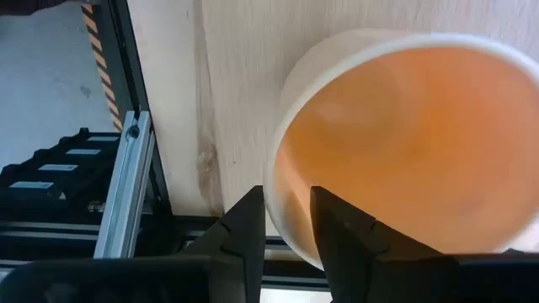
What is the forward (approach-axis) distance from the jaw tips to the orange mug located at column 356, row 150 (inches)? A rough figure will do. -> Roughly 3 inches
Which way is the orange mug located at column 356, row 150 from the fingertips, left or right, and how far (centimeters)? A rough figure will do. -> Right by 5 centimeters
